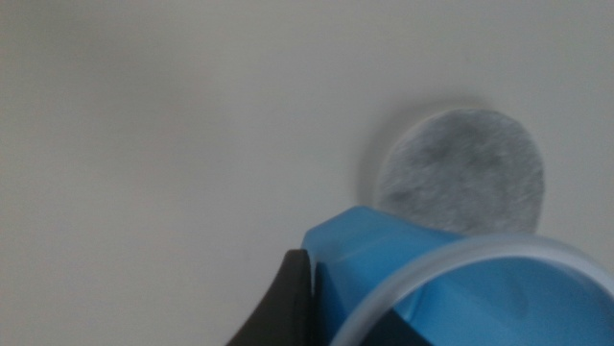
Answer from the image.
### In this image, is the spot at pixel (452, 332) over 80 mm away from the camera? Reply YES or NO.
YES.

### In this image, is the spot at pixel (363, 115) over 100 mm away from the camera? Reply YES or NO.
YES.

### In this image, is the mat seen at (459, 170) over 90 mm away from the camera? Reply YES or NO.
YES.

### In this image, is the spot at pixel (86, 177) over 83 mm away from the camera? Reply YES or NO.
YES.

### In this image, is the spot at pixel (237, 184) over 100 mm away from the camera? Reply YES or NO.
YES.

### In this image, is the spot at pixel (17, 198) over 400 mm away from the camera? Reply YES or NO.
NO.

